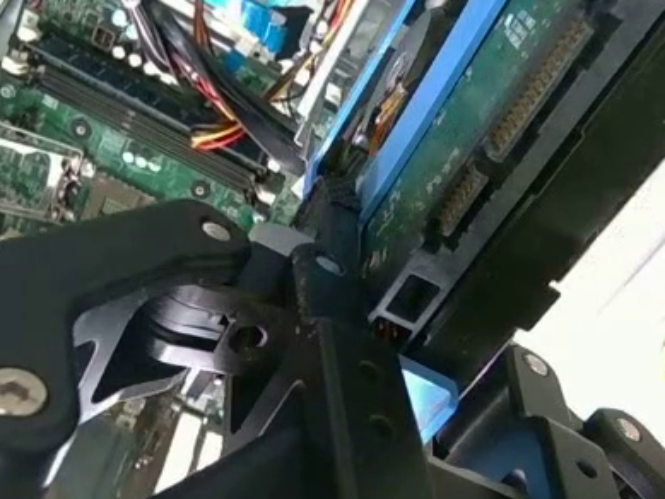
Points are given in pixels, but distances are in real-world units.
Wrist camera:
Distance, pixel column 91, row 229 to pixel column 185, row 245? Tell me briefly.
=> Around 0.5 in.
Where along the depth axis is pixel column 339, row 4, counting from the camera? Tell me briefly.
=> 12.0 in, roughly.
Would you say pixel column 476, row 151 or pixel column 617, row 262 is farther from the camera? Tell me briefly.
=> Pixel column 617, row 262 is deeper.
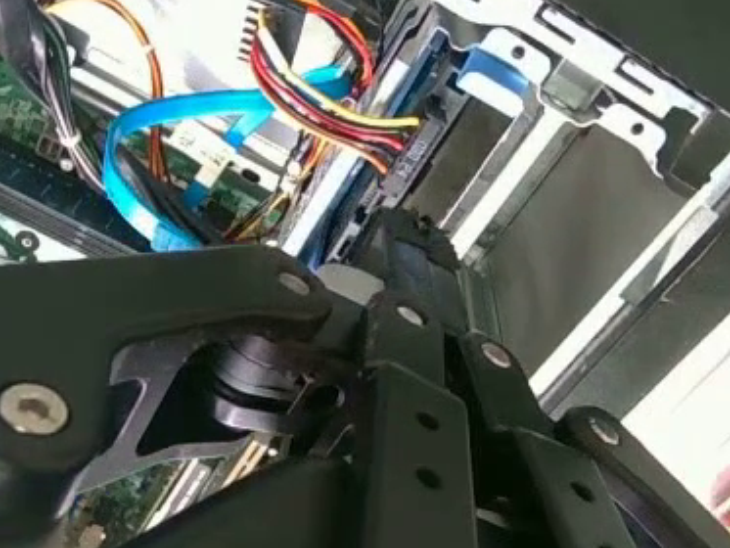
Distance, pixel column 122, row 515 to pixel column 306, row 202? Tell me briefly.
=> Around 12.5 in.
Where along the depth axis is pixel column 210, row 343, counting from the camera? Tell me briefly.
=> 4.2 in, roughly.
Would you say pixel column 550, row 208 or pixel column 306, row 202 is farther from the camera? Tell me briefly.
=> Pixel column 550, row 208 is deeper.
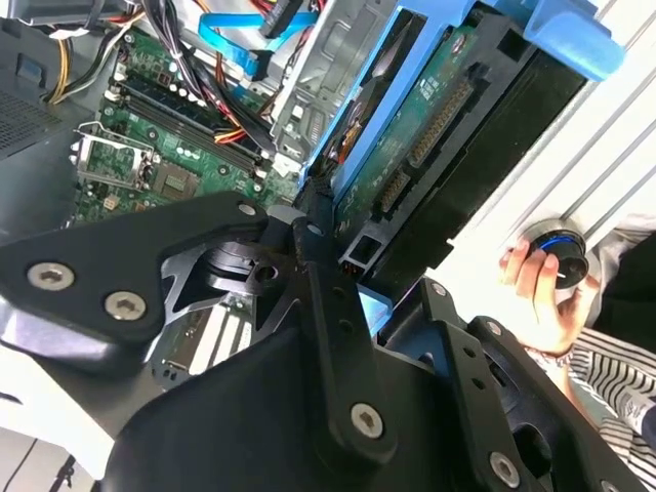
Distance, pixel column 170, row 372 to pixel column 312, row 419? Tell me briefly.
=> Around 14.9 in.
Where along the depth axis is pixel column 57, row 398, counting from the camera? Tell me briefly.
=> 2.4 in, roughly.
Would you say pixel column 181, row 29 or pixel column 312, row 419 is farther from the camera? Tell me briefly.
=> Pixel column 181, row 29 is deeper.
